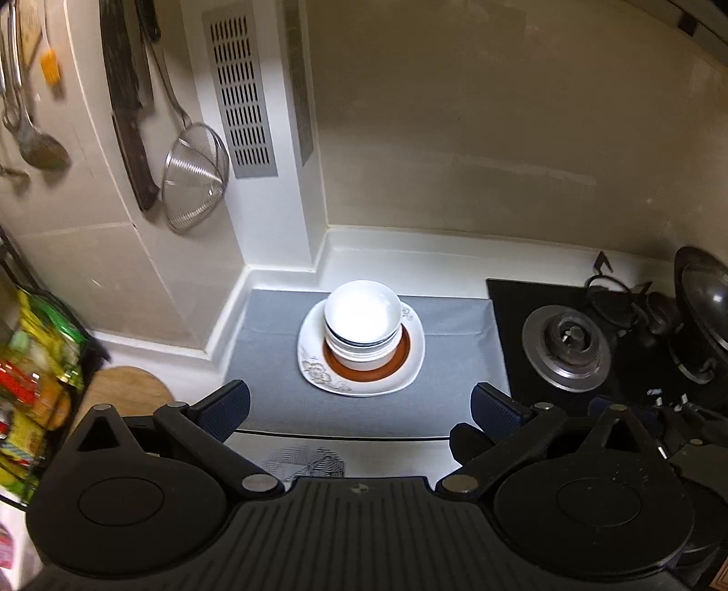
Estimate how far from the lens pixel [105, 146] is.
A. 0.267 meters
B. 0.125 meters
A
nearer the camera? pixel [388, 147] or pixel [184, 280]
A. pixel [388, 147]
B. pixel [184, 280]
B
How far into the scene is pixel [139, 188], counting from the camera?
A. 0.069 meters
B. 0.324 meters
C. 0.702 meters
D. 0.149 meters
B
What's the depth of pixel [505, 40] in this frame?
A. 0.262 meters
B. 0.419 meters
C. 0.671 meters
B
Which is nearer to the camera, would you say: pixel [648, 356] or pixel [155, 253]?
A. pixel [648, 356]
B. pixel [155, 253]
B
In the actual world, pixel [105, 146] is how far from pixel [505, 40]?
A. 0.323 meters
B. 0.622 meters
B
